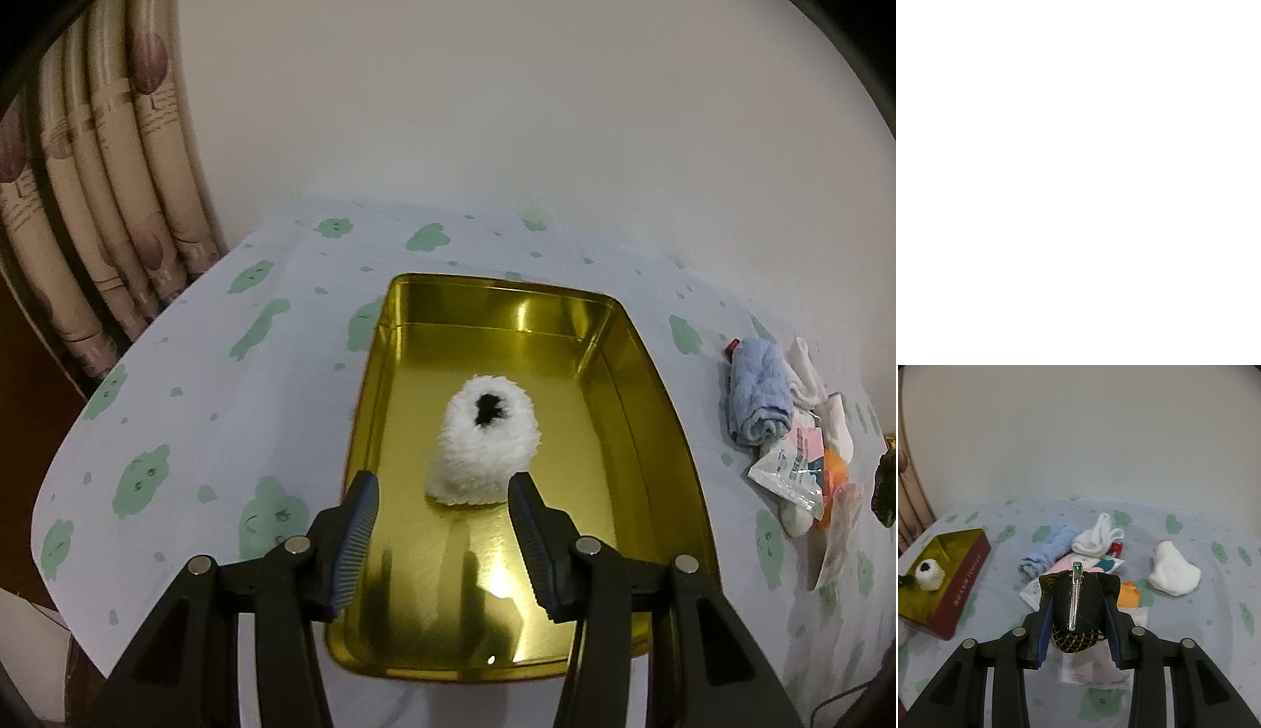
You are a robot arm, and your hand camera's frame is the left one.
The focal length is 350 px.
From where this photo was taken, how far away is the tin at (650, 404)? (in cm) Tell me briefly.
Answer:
The z-distance from the camera to the tin at (650, 404) is 17.6 cm.
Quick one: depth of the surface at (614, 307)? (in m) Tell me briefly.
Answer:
The camera is separated from the surface at (614, 307) by 0.216 m.
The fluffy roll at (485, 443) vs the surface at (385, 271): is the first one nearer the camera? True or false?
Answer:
true
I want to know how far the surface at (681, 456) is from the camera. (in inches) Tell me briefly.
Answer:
The camera sees the surface at (681, 456) at a depth of 5.6 in.
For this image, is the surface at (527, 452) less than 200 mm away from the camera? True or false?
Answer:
true
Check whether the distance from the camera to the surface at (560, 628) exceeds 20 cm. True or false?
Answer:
false
